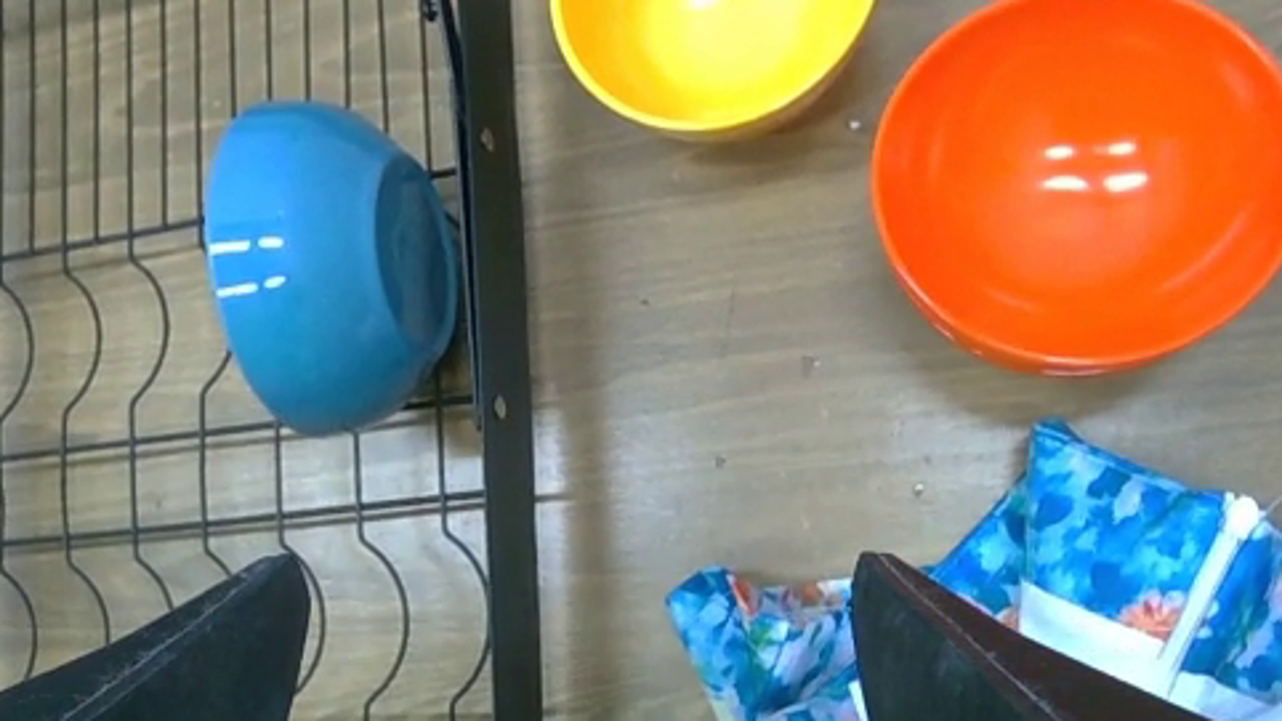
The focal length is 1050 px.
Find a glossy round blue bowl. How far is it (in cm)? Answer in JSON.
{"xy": [333, 275], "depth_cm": 31.8}
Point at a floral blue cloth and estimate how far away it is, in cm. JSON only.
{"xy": [1097, 530], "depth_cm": 30.8}
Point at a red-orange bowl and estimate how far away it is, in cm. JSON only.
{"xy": [1091, 184], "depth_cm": 30.8}
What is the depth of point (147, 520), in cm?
45.4
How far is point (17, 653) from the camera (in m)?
0.467
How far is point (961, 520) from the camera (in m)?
0.361
